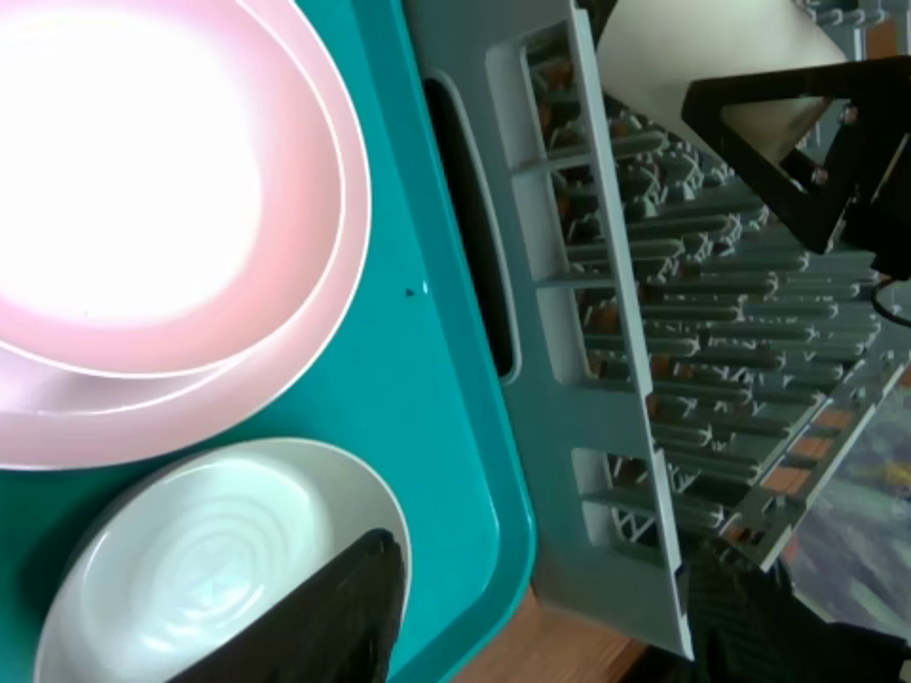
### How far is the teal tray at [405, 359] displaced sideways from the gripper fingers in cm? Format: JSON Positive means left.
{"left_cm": 6.9}

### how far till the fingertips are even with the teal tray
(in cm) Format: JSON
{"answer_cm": 19.4}

